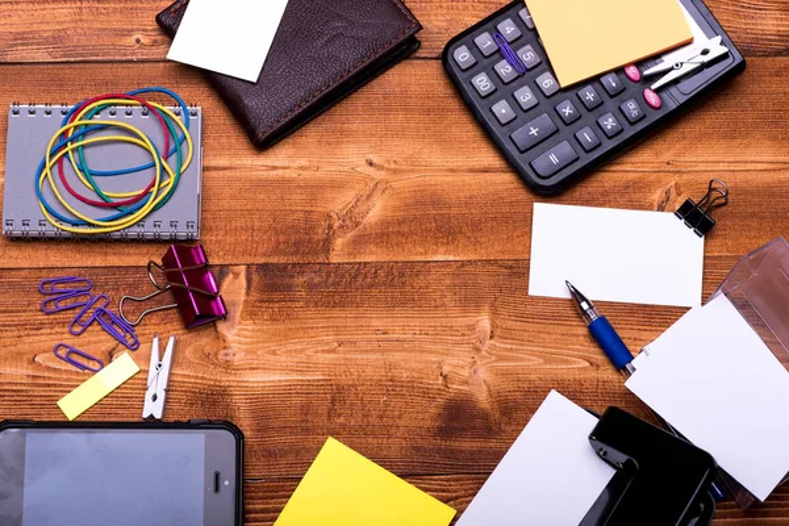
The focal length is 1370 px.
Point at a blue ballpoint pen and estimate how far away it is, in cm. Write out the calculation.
Location: (620, 355)
Endpoints: (564, 282), (722, 497)
Size in the image = sqrt((722 - 564)**2 + (497 - 282)**2) = 267 px
Real size ~ 13.7 cm
Distance from the camera = focal length * real size / size in the image = 1370 * 13.7 / 267 = 70.3 cm
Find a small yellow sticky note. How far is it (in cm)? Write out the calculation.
Location: (97, 387)
Endpoints: (63, 412), (133, 360)
Size in the image = sqrt((133 - 63)**2 + (412 - 360)**2) = 87 px
Real size ~ 4.4 cm
Distance from the camera = focal length * real size / size in the image = 1370 * 4.4 / 87 = 69.3 cm
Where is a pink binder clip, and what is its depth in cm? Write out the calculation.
Location: (184, 287)
Endpoints: (121, 297), (221, 296)
Size in the image = sqrt((221 - 121)**2 + (297 - 296)**2) = 100 px
Real size ~ 5.1 cm
Distance from the camera = focal length * real size / size in the image = 1370 * 5.1 / 100 = 69.9 cm
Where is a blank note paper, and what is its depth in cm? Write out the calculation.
Location: (616, 255)
Endpoints: (531, 243), (702, 267)
Size in the image = sqrt((702 - 531)**2 + (267 - 243)**2) = 173 px
Real size ~ 9.0 cm
Distance from the camera = focal length * real size / size in the image = 1370 * 9.0 / 173 = 71.3 cm
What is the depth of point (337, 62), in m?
0.71
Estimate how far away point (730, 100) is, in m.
0.73
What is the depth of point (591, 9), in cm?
72.6
